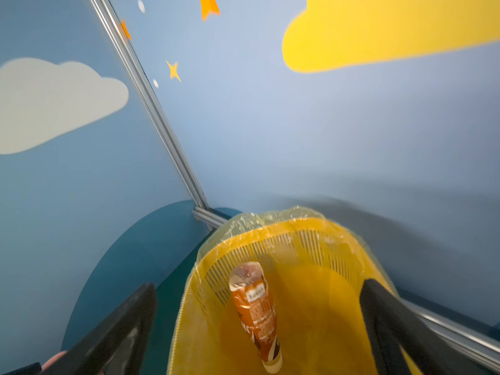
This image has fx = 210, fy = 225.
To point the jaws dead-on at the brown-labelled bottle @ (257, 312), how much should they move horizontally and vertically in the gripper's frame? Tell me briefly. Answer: It's 0.012 m to the right and 0.212 m down.
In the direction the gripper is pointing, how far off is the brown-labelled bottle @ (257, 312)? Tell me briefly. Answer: Something like 0.119 m.
